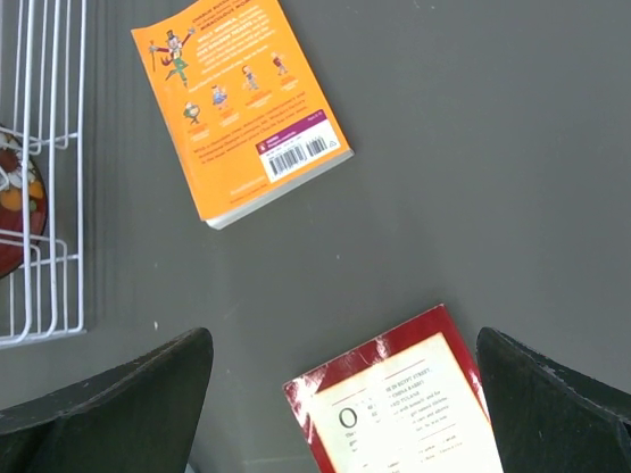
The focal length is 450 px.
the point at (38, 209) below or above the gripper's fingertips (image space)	above
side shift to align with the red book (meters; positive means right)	0.03
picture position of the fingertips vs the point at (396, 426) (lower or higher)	higher
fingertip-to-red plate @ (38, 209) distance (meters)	0.36
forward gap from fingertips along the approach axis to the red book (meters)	0.04
